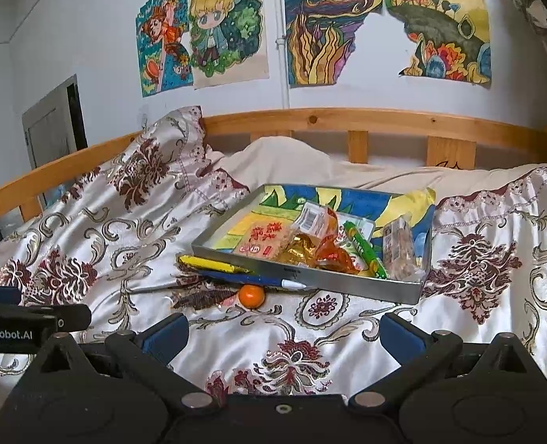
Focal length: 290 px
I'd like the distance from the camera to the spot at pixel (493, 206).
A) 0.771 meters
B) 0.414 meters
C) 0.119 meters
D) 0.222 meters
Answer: B
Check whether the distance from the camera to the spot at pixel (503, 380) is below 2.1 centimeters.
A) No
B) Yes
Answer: A
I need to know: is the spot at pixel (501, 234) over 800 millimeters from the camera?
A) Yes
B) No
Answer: B
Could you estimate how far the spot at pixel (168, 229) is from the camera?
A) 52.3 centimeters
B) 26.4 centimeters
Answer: A
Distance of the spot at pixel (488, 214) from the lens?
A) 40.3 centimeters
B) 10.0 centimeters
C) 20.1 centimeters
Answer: A
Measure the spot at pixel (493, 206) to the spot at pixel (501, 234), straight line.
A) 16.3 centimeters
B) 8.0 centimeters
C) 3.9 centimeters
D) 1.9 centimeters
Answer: B
